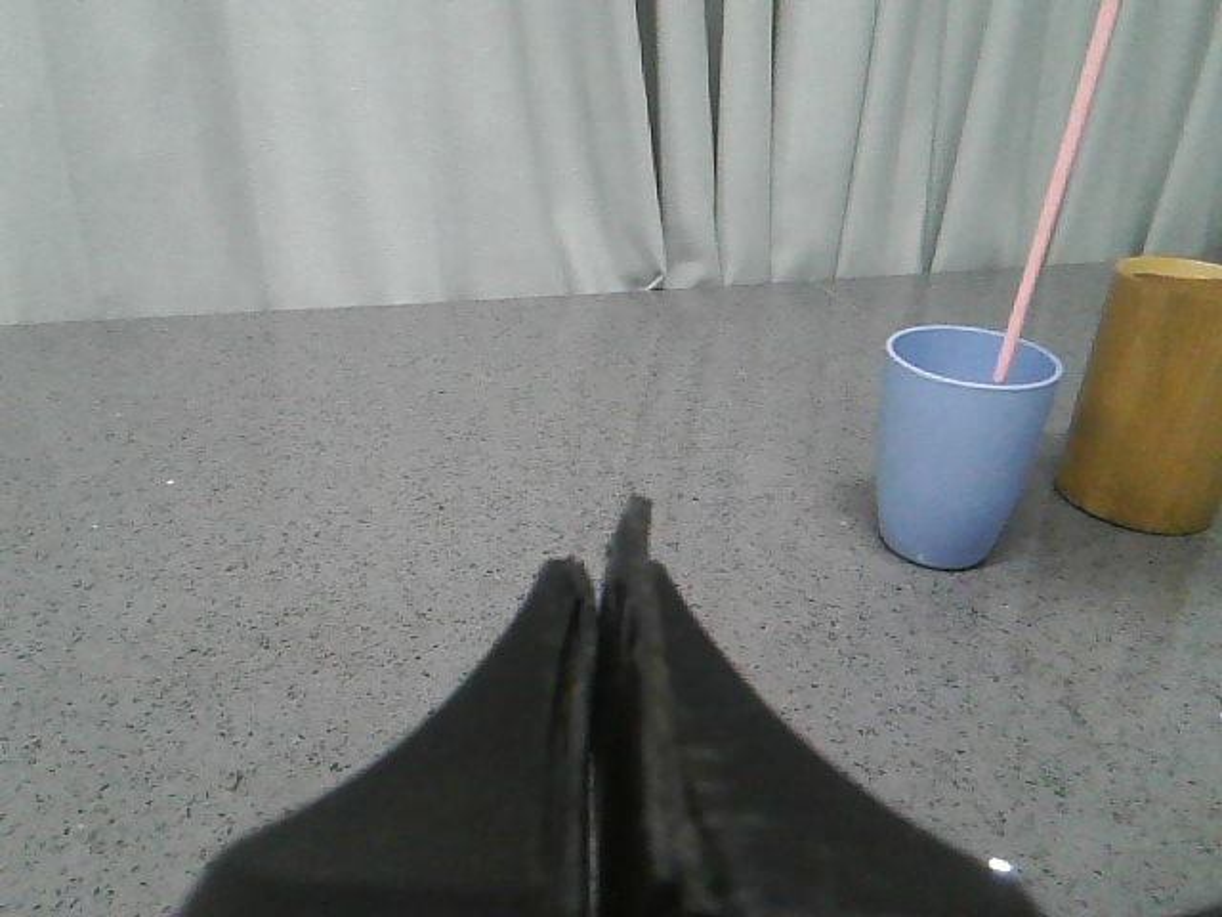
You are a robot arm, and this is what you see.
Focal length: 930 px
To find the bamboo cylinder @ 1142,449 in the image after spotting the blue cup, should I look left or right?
right
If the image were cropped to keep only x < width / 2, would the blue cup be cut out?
yes
